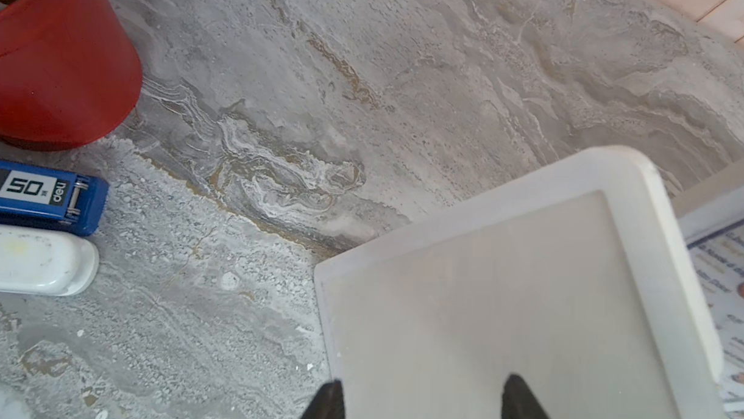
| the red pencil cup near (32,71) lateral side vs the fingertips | Left |
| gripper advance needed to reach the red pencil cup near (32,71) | 12cm |
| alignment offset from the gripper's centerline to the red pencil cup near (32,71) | 17cm to the left, 4cm up |
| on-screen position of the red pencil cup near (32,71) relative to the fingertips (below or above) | Above |
